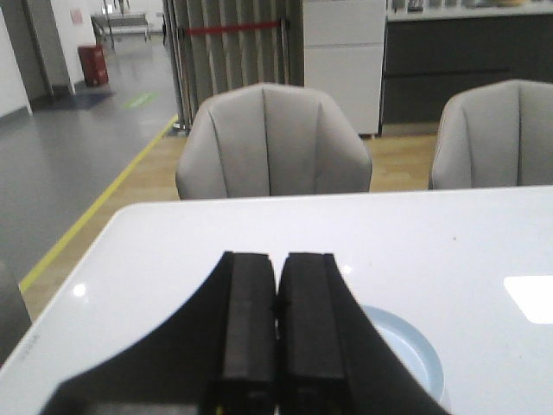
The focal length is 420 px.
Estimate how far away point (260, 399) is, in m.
0.07
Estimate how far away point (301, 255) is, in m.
0.11
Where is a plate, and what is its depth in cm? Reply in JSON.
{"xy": [416, 352], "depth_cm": 50.8}
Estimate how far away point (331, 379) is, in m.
0.07
